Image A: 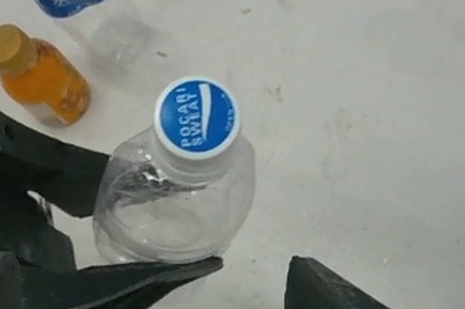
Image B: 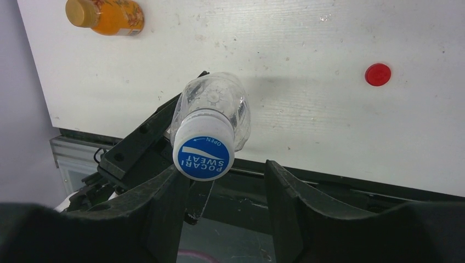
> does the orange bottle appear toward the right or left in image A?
left
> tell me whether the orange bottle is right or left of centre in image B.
left
